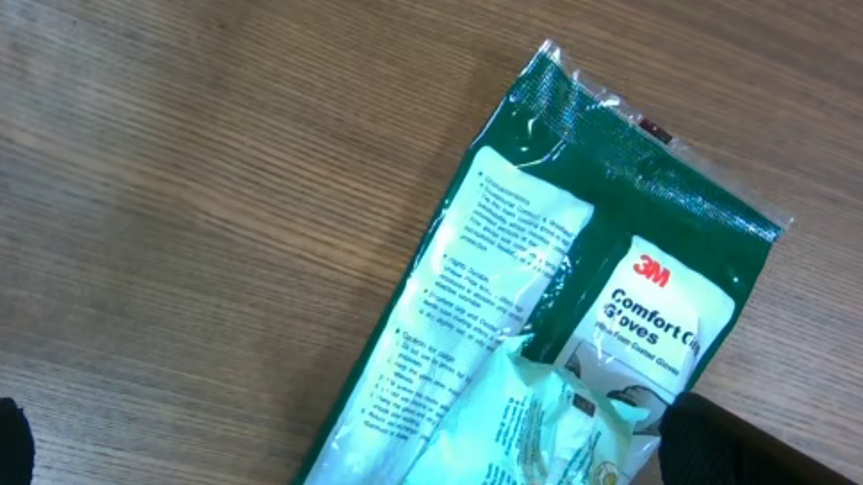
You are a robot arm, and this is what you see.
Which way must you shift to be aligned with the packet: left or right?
right

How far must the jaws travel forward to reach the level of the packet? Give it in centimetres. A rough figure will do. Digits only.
12

